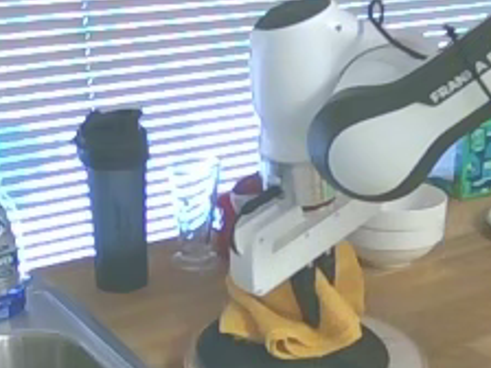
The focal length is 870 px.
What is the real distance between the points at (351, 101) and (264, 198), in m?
0.170
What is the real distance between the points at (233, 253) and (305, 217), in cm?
8.2
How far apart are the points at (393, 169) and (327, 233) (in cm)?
21.4
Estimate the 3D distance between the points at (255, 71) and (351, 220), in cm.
21.2
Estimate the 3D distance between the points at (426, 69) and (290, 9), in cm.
16.5
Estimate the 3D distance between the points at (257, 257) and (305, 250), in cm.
7.1
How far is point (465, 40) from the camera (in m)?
0.622
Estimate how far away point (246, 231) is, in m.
0.823
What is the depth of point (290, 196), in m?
0.824
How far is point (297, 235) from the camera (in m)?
0.856
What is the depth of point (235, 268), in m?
0.851
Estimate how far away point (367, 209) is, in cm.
91.4
